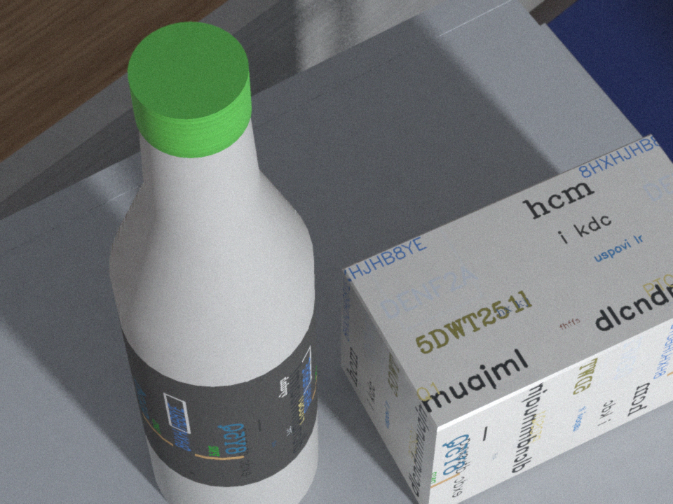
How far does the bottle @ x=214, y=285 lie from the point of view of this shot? 48.3 cm.
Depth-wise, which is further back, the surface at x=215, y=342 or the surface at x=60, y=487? The surface at x=60, y=487.
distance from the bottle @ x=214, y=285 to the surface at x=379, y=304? 10.8 cm.
